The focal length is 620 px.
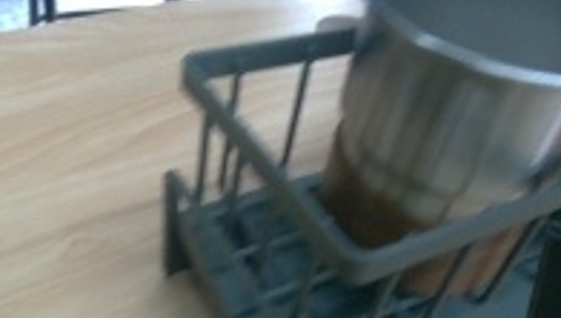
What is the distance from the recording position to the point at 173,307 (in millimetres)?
241

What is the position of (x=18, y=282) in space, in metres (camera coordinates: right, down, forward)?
(-0.106, 0.049, 0.237)

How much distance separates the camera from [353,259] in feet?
0.449

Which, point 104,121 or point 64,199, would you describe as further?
point 104,121

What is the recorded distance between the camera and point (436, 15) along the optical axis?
218mm

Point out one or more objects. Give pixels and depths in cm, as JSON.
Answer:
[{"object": "steel cup", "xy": [473, 101], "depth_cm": 15.9}]

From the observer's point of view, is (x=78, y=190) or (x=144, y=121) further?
(x=144, y=121)

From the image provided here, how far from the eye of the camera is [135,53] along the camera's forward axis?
0.385 meters

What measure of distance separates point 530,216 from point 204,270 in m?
0.105

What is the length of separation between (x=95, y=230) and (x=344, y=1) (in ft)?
0.958

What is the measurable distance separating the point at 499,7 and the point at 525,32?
1.2 centimetres

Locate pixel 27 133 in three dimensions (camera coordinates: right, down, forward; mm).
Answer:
(-131, -14, 309)

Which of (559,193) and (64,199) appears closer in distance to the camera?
(559,193)

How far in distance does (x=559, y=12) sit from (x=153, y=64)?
0.232 metres

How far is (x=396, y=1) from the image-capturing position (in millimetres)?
205

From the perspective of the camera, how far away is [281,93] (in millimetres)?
375

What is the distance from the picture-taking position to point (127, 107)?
0.341 m

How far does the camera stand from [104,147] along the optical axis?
1.018 feet
